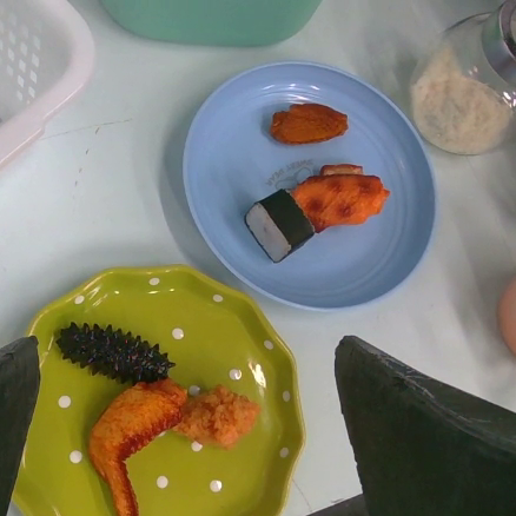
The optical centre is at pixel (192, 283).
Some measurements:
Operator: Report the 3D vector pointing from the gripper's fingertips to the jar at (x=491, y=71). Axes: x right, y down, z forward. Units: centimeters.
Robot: 21.2, -16.8, 20.3
